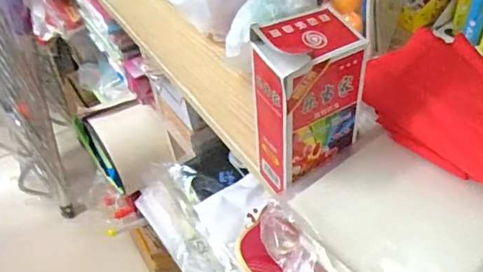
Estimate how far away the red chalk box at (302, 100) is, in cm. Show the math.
Edge pixels: (304, 12), (314, 168)
Real span ≈ 15.8 cm
Apparent span = sqrt((314 - 304)^2 + (168 - 12)^2) = 156 px
Focal length ≈ 500 px
Distance = focal length * real span / apparent span = 500 * 15.8 / 156 = 50.6 cm
